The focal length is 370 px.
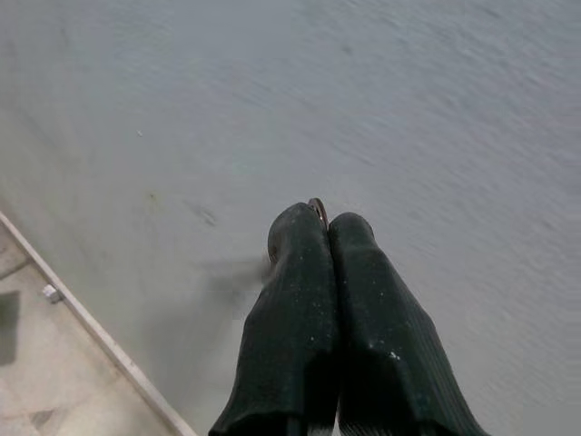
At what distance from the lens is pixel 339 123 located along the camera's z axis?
0.134 m

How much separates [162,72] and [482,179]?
0.155m

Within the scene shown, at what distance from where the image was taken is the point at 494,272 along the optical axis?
130 mm

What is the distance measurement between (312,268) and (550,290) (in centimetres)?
9.9

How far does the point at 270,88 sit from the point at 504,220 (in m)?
0.097

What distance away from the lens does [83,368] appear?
0.782 meters

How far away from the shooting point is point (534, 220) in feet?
0.375

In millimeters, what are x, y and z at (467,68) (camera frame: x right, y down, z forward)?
(50, -41, 104)

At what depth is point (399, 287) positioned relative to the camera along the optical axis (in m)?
0.067

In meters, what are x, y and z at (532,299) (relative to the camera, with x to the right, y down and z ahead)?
(0.084, 0.030, 0.127)

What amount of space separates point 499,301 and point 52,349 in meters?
0.916

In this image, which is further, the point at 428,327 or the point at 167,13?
the point at 167,13

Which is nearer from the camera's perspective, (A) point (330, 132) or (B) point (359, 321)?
(B) point (359, 321)

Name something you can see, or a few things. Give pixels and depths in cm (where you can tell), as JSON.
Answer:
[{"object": "white skirting strip", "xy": [101, 339]}, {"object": "tiled floor", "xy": [45, 391]}, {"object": "pale grey wall", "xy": [408, 109], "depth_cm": 11.8}]

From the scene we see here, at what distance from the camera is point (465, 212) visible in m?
0.124

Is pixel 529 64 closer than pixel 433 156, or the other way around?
pixel 529 64

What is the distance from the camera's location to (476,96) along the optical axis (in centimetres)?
10.6

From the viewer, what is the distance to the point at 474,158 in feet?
0.376
